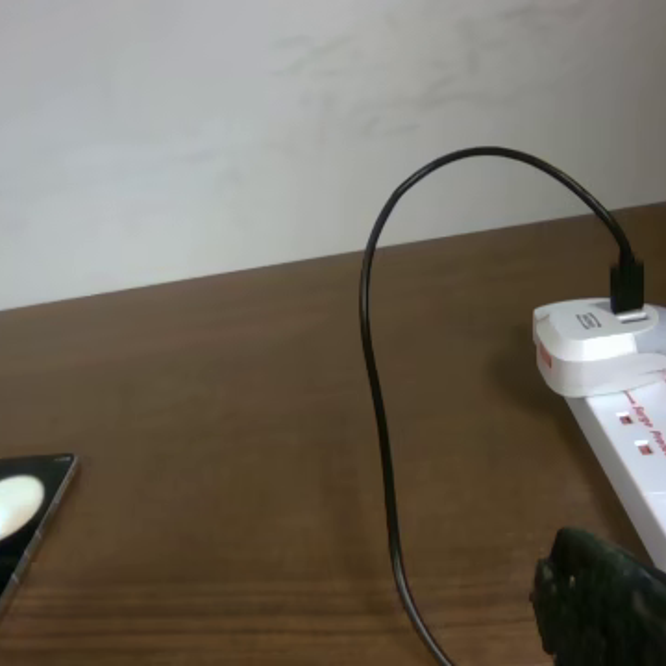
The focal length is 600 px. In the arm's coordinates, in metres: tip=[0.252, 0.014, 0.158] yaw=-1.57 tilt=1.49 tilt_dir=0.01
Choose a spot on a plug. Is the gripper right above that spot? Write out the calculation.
Plug: at (607, 341)
Going straight down, the gripper lands: below the picture
Gap right in the picture ≈ 0.158 m
Gap up in the picture ≈ 0.204 m
Picture right, in the arm's axes = (cos(yaw), sin(yaw)) = (cos(-1.57), sin(-1.57)) = (0.001, -1.000)
Picture up, in the arm's axes = (-sin(yaw), cos(yaw)) = (1.000, 0.001)
Move = gap right × picture right + gap up × picture up = 0.158 × (0.001, -1.000) + 0.204 × (1.000, 0.001) = (0.204, -0.158) m
Target = tip + move = (0.252, 0.014) + (0.204, -0.158) = (0.456, -0.144) m
Distance to move = √(0.204² + (-0.158)²) = 0.258 m
Lined up (within 0.02 m)? 0.258 ≥ 0.02, so no
